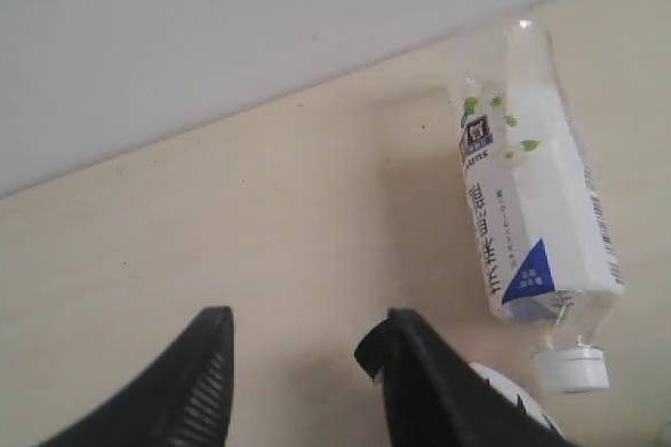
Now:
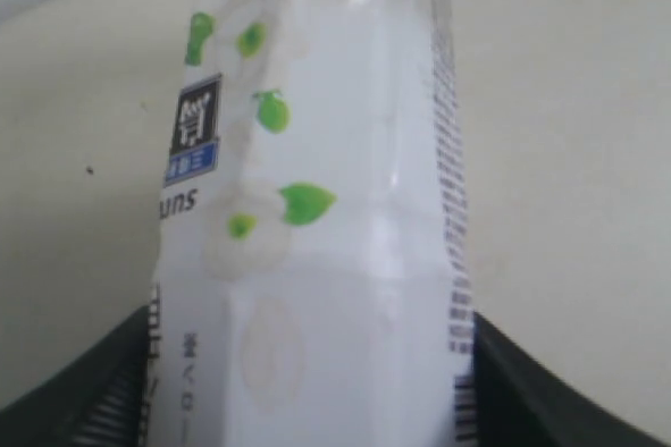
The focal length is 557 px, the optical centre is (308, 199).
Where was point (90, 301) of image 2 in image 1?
[418, 180]
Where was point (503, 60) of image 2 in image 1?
[651, 84]
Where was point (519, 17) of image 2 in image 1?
[663, 62]
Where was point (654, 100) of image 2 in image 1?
out of view
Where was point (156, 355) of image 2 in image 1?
on the gripper
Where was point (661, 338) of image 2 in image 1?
out of view
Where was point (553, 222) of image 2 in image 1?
out of view
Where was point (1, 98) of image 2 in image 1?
[376, 90]
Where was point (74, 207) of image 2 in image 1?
[410, 140]
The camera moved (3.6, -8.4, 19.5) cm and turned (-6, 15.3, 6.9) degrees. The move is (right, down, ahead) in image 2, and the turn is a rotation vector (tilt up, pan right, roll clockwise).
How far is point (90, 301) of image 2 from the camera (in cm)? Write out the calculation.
In image 1: (418, 180)
Lens distortion: small
Without the rotation = (418, 180) rotated by (6, -15.3, -6.9) degrees = (262, 118)
Parallax in y = 118 − 301 = -183 px
Pixels from centre = 118 − 199 = -81 px
Depth = (focal length × move down − pixels from centre × move ahead) / parallax = (557 × (-8.4) − (-81) × 19.5) / (-183) = (-4678.8 − (-1579.5)) / (-183) = -3099.3 / (-183) = 16.9 cm
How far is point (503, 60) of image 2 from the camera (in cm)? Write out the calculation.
In image 1: (651, 84)
Lens distortion: small
Without the rotation = (651, 84) rotated by (6, -15.3, -6.9) degrees = (460, 9)
Parallax in y = 9 − 60 = -51 px
Pixels from centre = 9 − 199 = -190 px
Depth = (focal length × move down − pixels from centre × move ahead) / parallax = (557 × (-8.4) − (-190) × 19.5) / (-51) = (-4678.8 − (-3705)) / (-51) = -973.8 / (-51) = 19.1 cm
